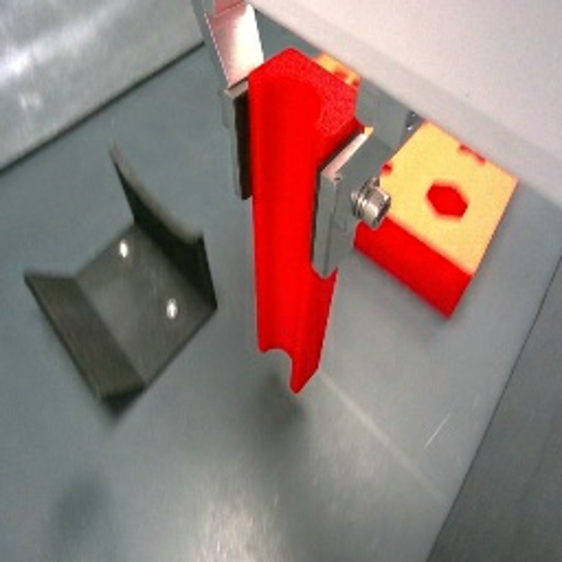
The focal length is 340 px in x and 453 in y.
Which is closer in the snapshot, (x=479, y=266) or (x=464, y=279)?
(x=464, y=279)

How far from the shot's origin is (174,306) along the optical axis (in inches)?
11.47

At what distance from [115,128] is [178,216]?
0.15 meters

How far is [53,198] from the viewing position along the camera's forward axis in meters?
0.37

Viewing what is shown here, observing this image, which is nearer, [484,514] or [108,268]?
[484,514]

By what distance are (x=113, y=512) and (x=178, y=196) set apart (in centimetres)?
23.3

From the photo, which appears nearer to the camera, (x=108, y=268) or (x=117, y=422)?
(x=117, y=422)

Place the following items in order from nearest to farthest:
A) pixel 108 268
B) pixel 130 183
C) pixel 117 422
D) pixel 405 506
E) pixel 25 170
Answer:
pixel 405 506
pixel 117 422
pixel 130 183
pixel 108 268
pixel 25 170

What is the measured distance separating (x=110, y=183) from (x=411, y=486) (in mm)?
367

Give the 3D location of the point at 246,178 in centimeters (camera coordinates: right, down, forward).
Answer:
(-1.3, -3.6, 16.2)

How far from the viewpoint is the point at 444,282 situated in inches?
10.92

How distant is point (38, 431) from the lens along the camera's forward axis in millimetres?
259

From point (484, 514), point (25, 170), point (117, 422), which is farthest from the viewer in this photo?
point (25, 170)

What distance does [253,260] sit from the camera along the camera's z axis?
33.0 centimetres

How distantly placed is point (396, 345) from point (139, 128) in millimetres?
356

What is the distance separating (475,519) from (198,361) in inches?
8.25

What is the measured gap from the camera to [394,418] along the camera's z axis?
0.26 metres

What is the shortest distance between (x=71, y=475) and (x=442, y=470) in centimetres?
26.5

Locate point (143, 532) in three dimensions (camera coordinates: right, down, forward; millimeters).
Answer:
(-88, 127, 228)

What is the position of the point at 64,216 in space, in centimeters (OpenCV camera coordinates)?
(-22.3, -5.2, 36.1)

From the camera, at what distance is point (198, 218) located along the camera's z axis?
355mm

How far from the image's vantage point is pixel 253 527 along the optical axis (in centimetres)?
22.7

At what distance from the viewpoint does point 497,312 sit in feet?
0.97
